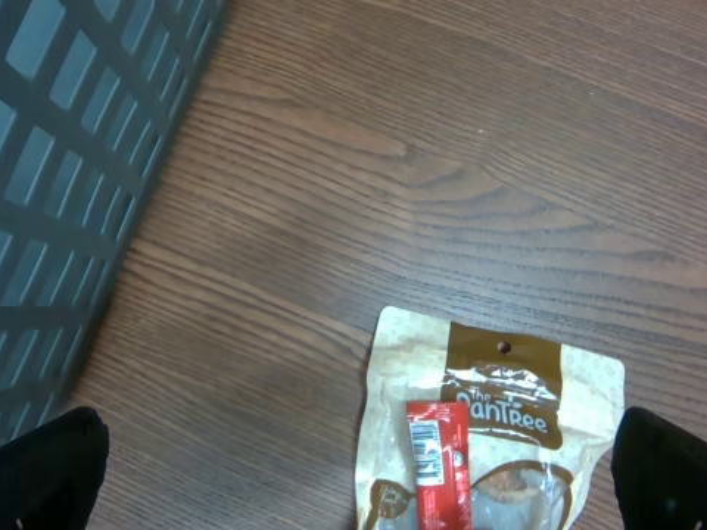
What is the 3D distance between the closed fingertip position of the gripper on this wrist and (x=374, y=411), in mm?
202

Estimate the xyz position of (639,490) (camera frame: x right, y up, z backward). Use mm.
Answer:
(49, -39, -81)

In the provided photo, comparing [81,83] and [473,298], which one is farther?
[473,298]

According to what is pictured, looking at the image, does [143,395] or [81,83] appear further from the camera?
[143,395]

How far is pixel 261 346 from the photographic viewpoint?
29.6 centimetres

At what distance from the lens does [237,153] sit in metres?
0.31

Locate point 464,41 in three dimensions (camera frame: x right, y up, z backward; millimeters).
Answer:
(76, 153, -327)

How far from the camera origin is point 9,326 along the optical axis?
0.624 ft

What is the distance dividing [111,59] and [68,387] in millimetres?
192

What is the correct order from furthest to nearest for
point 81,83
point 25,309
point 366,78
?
point 366,78
point 25,309
point 81,83

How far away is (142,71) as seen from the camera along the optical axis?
0.716 feet

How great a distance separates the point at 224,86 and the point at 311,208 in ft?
0.33

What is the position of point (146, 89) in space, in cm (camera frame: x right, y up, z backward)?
(-10.0, 8.5, -23.0)

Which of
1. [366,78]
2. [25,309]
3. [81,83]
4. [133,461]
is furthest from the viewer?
[366,78]

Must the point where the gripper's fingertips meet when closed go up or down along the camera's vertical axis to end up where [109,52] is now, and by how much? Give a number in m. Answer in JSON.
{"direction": "up", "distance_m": 0.117}

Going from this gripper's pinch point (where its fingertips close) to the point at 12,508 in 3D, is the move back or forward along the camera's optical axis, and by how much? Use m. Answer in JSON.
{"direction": "back", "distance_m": 0.027}

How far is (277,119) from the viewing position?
0.32m

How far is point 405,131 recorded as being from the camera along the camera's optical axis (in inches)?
12.48

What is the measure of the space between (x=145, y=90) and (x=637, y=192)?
30.4cm

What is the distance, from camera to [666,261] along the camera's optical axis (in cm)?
31.1

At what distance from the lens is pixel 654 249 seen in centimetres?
31.2

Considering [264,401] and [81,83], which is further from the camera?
[264,401]

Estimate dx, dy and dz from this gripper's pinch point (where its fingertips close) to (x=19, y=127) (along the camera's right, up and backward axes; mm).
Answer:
(-105, 78, -56)

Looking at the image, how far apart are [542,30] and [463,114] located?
8.5 centimetres

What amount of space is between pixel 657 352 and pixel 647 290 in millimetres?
40

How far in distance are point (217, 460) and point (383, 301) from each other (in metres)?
0.14

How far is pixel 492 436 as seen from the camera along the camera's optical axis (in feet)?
0.89
